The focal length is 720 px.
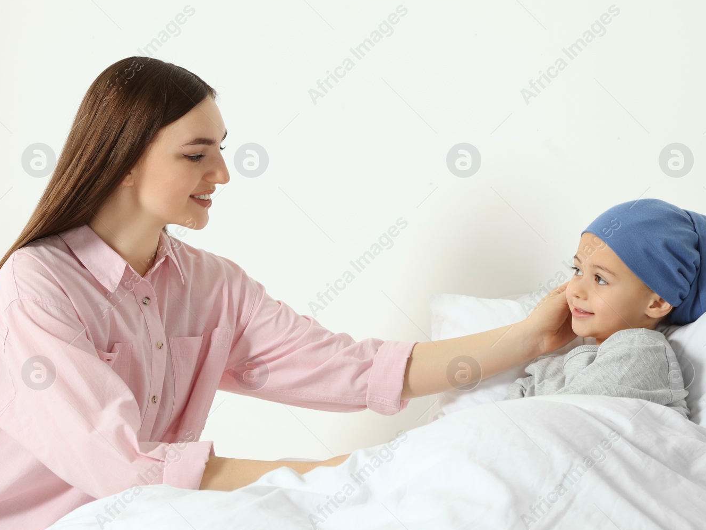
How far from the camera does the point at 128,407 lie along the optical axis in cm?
108

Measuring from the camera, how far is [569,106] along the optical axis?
1.56 metres

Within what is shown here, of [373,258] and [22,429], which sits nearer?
[22,429]

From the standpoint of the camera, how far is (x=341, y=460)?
1127 millimetres

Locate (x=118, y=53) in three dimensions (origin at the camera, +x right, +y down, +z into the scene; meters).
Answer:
(-0.68, -0.61, 2.08)

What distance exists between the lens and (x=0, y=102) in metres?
2.26

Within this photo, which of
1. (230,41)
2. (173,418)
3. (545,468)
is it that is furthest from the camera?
(230,41)

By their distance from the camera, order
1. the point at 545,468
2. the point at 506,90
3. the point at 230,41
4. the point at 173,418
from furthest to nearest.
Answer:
the point at 230,41
the point at 506,90
the point at 173,418
the point at 545,468

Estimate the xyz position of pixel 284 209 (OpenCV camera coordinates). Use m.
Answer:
(-0.18, -0.14, 1.88)

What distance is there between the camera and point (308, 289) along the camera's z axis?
6.18 feet

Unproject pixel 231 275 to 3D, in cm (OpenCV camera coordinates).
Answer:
(-25, 2, 148)

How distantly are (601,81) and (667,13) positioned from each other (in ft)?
0.59

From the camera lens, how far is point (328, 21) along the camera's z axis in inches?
70.6

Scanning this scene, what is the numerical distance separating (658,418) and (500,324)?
46 cm

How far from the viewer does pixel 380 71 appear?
1741 millimetres

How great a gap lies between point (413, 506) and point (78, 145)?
812 mm

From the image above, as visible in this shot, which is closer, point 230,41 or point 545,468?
point 545,468

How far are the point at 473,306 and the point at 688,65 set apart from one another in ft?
2.16

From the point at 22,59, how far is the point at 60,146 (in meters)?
0.30

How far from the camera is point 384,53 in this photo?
173 cm

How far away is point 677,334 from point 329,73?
3.33 ft

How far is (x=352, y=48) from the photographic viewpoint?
177cm

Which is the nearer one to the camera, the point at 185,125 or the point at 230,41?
the point at 185,125
